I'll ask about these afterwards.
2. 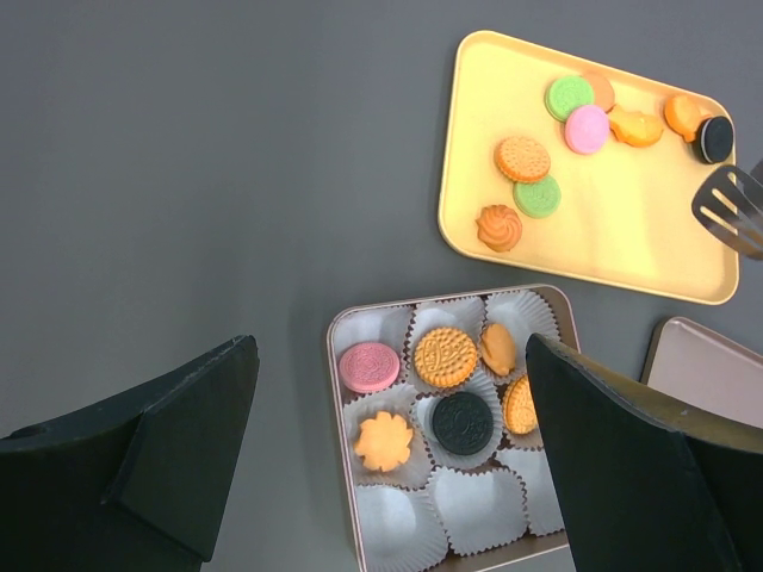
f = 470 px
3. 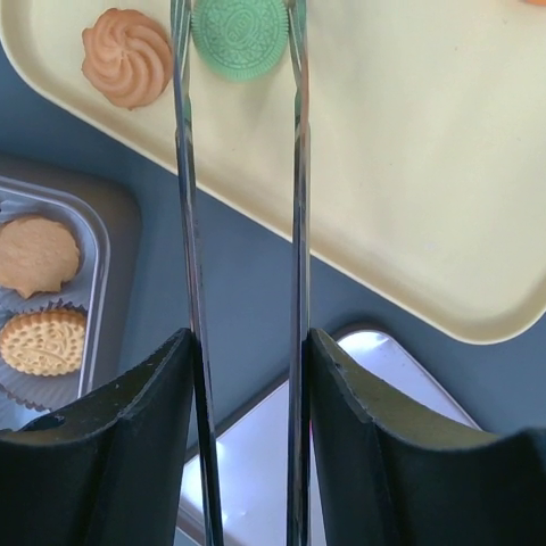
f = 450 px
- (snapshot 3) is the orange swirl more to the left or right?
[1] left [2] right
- 1
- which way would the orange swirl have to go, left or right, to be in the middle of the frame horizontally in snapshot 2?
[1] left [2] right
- 1
